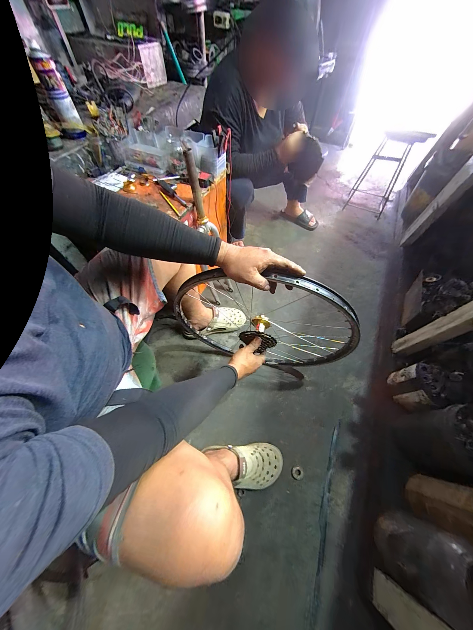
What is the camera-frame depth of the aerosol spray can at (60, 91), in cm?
68.6
